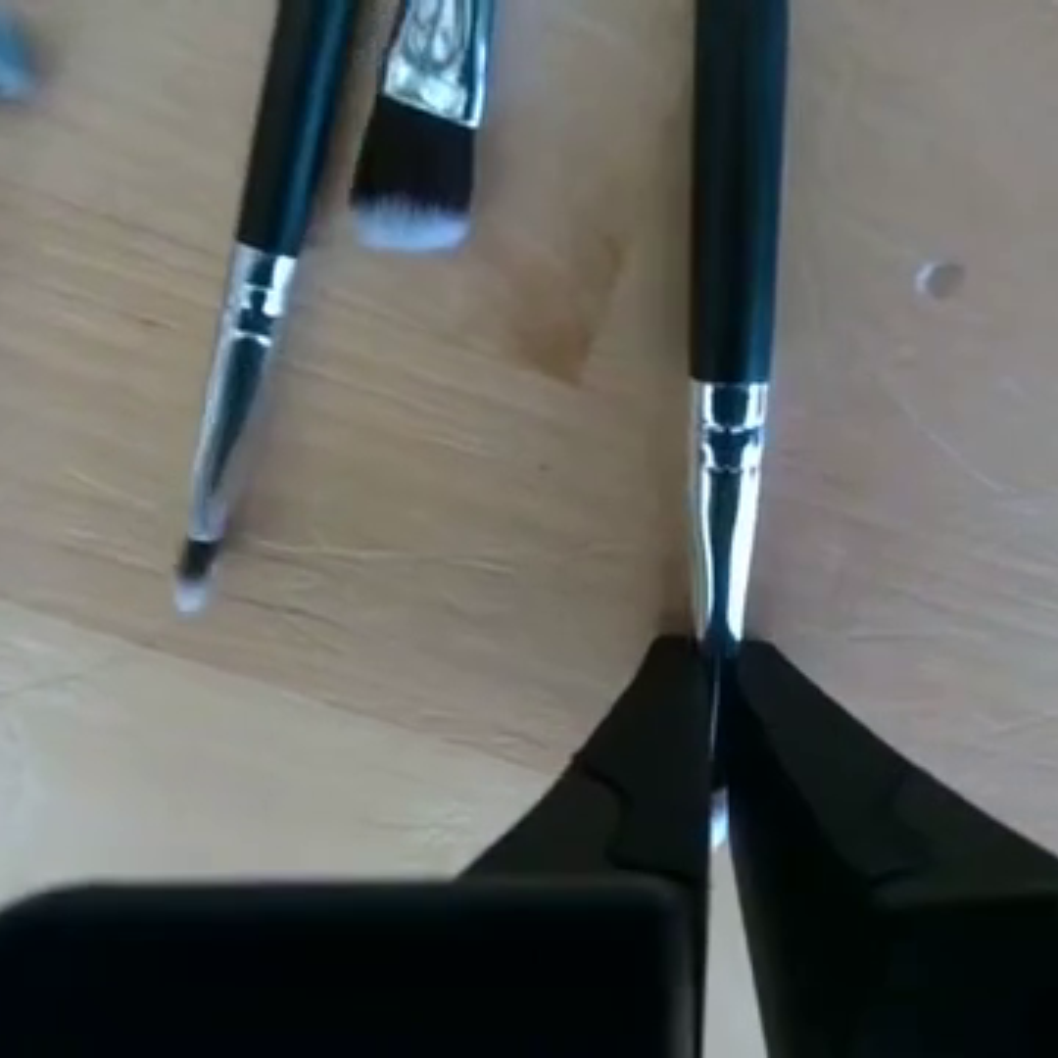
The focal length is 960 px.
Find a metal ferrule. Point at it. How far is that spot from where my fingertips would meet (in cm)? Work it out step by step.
Where the fingertips would meet: pixel (723, 684), depth: about 10.9 cm
Metal ferrule: pixel (730, 407), depth: about 9.2 cm
Ahead = object depth - fingertip depth = 9.2 - 10.9 = -1.7 cm
Right of the fingertips: about -0.1 cm
Down from the fingertips: about -3.0 cm
Total distance = sqrt(ahead^2 + right^2 + down^2) = sqrt((-1.7)^2 + (-0.1)^2 + (-3.0)^2) = 3.4 cm
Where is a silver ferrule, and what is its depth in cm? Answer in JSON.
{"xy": [436, 74], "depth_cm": 7.9}
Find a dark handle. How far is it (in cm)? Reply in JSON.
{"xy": [736, 189], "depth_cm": 8.4}
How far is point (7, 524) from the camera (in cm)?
9.9
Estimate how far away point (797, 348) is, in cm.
9.1
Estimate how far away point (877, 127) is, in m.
0.083
